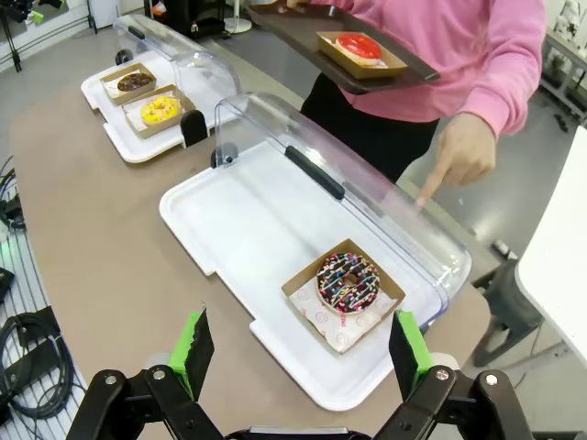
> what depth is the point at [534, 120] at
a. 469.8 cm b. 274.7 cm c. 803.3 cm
b.
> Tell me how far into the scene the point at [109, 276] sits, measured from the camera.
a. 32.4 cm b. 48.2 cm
b.
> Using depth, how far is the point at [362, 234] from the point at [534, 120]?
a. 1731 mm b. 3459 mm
b.
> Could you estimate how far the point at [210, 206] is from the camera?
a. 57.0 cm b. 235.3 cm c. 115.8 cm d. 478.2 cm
a.
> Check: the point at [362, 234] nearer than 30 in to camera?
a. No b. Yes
b.
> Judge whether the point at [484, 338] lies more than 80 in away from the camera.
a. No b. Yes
a.
